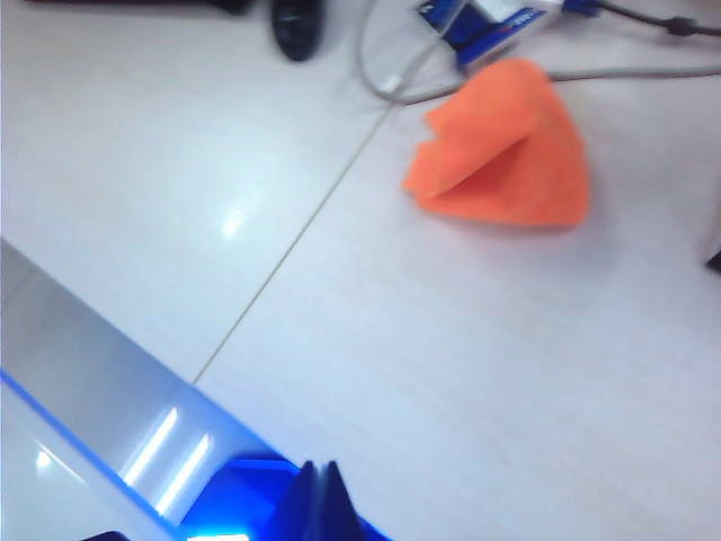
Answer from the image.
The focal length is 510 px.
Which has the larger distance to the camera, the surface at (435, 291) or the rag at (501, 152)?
the surface at (435, 291)
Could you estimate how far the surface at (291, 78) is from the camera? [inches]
22.7 in
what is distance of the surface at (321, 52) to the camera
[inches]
22.9 in
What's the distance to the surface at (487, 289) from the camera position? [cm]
45.1 cm
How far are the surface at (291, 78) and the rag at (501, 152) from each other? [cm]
29.5 cm
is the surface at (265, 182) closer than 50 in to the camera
yes
